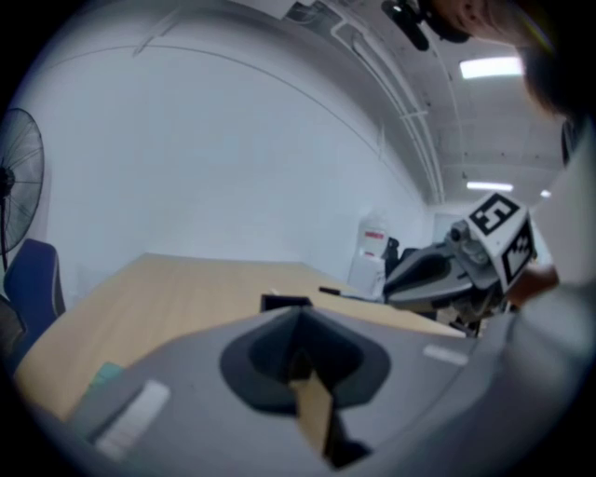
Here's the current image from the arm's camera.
<question>At what distance from the camera does the holder seen at (287,301) appear? (Unit: feet)</question>
<answer>0.8 feet</answer>
<question>distance from camera to pixel (190,215)? (Unit: feet)</question>
<answer>2.1 feet</answer>
<question>Estimate depth: pixel (409,162). (Unit: feet)</question>
<answer>6.7 feet</answer>
<question>what depth is pixel (419,215) at
(Unit: feet)</question>
<answer>8.8 feet</answer>
